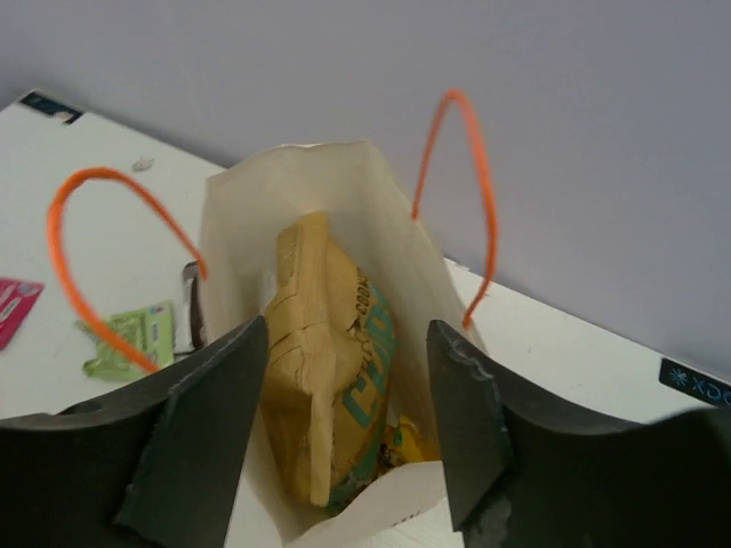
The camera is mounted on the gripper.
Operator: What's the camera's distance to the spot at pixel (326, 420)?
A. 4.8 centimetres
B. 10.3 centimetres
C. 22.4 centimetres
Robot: C.
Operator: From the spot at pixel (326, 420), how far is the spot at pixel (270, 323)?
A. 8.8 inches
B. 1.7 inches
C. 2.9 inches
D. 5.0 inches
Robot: C.
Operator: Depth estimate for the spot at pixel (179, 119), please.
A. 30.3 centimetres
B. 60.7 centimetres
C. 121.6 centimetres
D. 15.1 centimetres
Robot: B.
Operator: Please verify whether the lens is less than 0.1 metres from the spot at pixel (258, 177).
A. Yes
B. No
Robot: B.
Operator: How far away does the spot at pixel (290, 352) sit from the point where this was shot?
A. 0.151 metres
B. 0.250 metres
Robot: B.
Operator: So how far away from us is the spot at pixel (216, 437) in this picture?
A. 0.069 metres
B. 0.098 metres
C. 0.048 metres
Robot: B.
